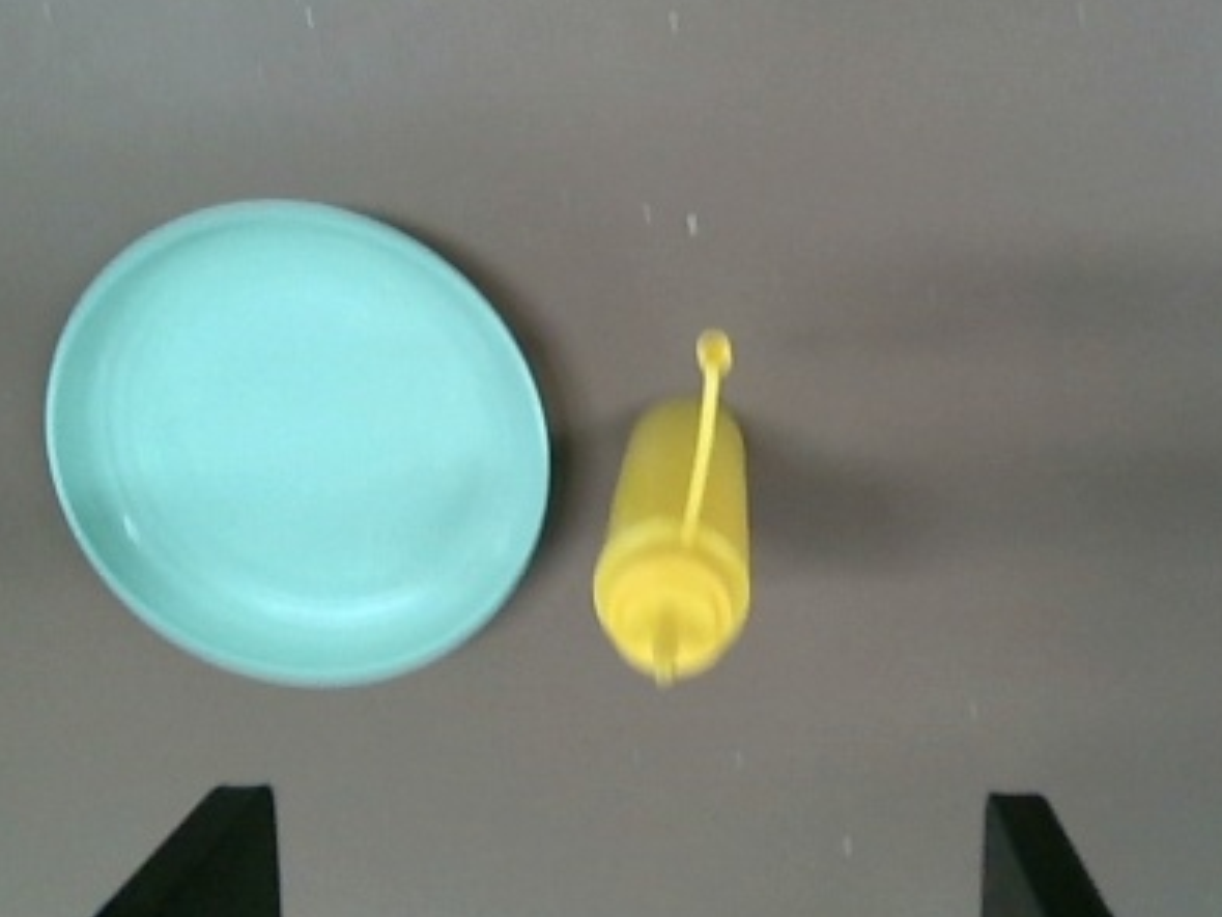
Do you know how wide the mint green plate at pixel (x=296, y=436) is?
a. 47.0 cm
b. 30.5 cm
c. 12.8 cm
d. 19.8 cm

d

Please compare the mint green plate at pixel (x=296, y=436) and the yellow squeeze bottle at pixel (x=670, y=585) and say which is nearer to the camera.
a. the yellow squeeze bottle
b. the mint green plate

a

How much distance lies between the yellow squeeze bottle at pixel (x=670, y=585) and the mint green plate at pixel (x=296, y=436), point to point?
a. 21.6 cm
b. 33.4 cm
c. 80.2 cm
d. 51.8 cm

a

